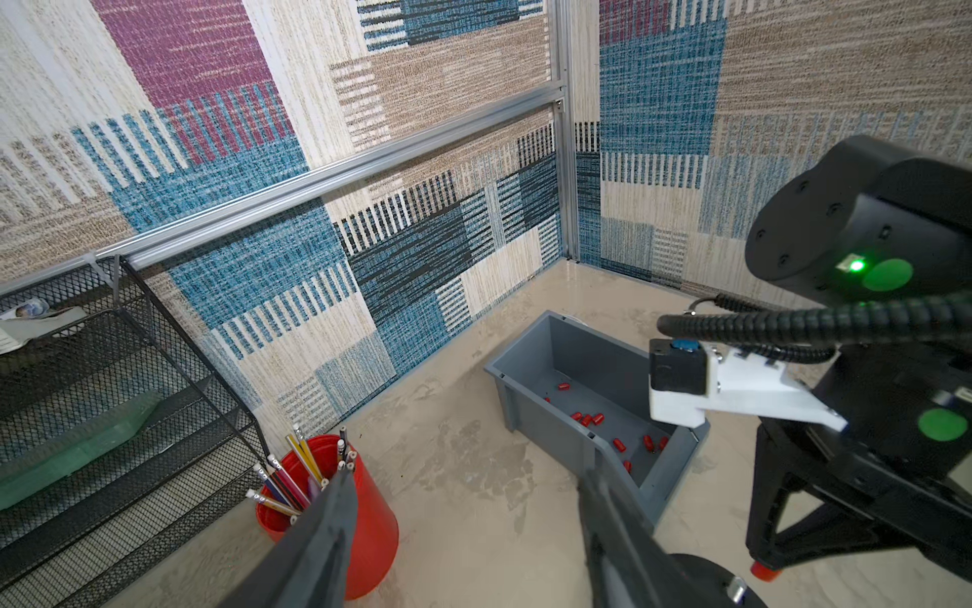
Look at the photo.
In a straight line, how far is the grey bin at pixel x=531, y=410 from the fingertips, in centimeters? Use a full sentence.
The grey bin at pixel x=531, y=410 sits 39.2 cm from the gripper's fingertips.
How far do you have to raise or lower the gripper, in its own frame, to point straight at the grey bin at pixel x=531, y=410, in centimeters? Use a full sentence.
The up/down move of the end effector in its own frame that lines it up with the grey bin at pixel x=531, y=410 is 25.4 cm down.
